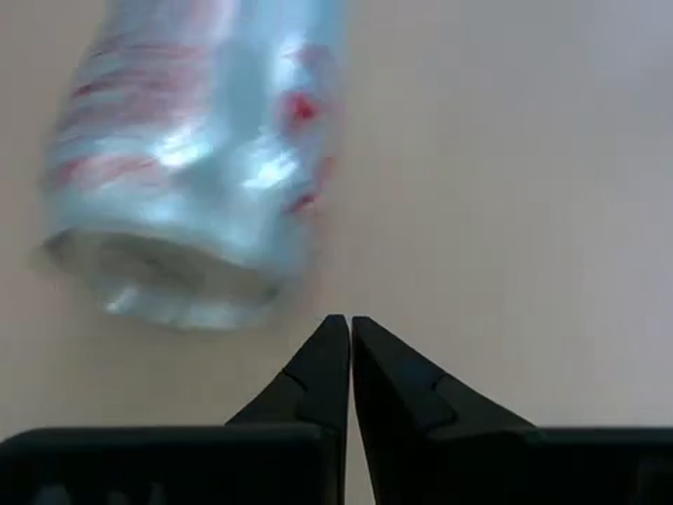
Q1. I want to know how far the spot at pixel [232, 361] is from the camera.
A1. The spot at pixel [232, 361] sits about 0.181 m away.

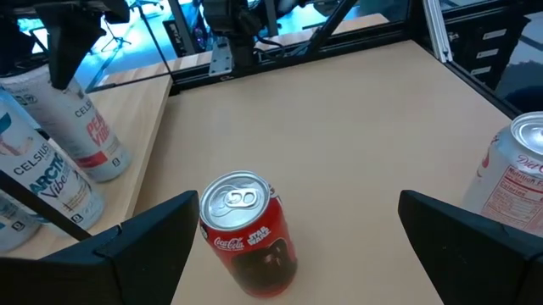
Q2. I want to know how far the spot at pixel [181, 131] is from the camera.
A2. The spot at pixel [181, 131] sits about 0.522 m away.

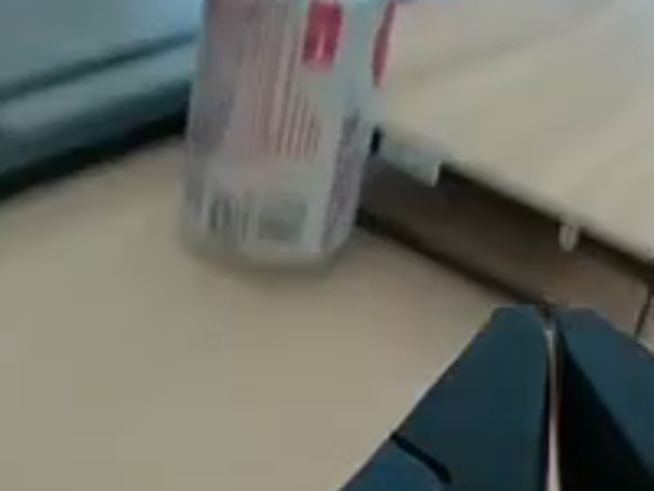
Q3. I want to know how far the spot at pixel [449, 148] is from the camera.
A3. The spot at pixel [449, 148] sits about 0.414 m away.

